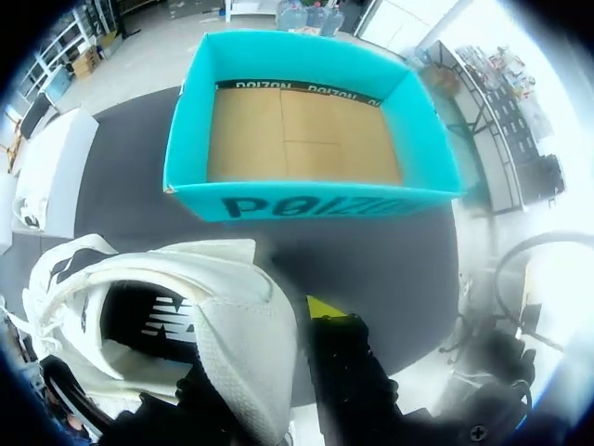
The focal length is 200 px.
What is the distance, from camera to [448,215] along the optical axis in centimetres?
40.5

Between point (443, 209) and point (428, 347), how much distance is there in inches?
14.56

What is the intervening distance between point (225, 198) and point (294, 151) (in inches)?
7.70

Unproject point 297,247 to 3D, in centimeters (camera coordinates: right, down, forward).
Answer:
(1.0, 3.8, 31.8)

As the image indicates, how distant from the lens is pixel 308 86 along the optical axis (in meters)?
0.344

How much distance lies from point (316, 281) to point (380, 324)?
0.568ft

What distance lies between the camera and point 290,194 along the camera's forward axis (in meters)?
0.187

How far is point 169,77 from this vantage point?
314 millimetres

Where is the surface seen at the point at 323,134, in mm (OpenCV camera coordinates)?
(63, -175, 350)

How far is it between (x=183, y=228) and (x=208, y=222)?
0.045 m

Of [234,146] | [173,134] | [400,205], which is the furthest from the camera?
[234,146]

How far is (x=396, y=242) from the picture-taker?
0.356m

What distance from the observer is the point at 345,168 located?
0.348m

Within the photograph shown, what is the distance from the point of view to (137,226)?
269 mm

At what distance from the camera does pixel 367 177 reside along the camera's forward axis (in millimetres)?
354

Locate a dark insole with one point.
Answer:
(140, 321)

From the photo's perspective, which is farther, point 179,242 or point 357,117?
point 357,117

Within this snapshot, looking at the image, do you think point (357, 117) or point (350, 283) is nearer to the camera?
point (350, 283)
